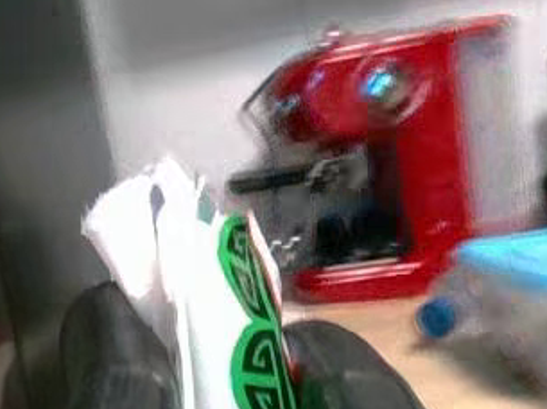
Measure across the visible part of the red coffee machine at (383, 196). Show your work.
True size ≈ 25.2 cm
Opposite edges: (368, 36), (394, 297)
Size in the image = sqrt((394 - 368)^2 + (297 - 36)^2) = 262 px
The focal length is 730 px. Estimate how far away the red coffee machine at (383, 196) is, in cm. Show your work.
Depth = focal length * true size / size in the image = 730 * 25.2 / 262 = 70.2 cm
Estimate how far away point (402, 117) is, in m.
0.69
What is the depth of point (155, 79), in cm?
92.9
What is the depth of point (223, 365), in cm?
8.1
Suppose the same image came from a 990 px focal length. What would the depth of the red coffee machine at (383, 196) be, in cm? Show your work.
Depth = focal length * true size / size in the image = 990 * 25.2 / 262 = 95.2 cm
